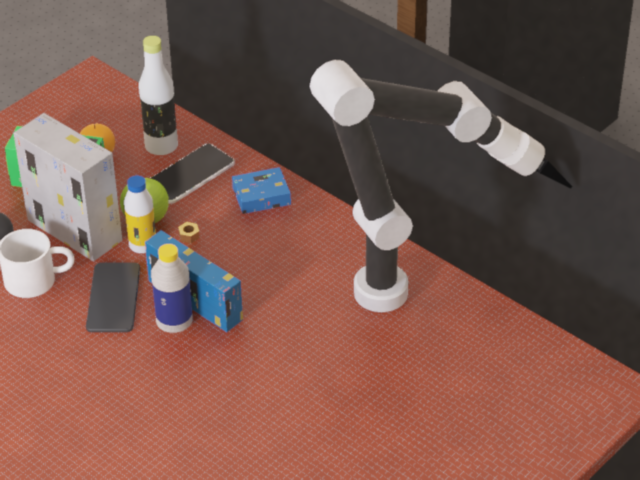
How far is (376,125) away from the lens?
3.238m

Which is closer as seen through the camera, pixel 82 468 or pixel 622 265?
pixel 82 468

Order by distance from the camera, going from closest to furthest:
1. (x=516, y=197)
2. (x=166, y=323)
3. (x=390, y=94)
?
(x=390, y=94) < (x=166, y=323) < (x=516, y=197)

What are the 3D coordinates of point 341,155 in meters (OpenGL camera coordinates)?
(0.041, 0.162, -3.361)

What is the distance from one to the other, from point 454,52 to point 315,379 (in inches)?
62.43

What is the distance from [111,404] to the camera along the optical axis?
2718mm

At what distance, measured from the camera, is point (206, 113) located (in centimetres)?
360.7

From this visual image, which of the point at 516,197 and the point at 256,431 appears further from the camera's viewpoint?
the point at 516,197

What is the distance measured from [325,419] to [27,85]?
7.848 ft

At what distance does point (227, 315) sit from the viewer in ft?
9.209

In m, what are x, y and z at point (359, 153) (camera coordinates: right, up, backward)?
(0.059, 0.130, -2.626)

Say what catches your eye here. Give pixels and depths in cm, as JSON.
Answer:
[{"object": "box", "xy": [261, 190], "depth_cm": 304.4}, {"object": "mug", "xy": [29, 262], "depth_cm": 284.5}]

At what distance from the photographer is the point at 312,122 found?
11.057 ft

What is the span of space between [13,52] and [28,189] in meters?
2.051

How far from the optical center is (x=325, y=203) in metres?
3.060

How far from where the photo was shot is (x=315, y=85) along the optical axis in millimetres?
2564

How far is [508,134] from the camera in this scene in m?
2.810

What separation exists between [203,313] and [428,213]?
59.7cm
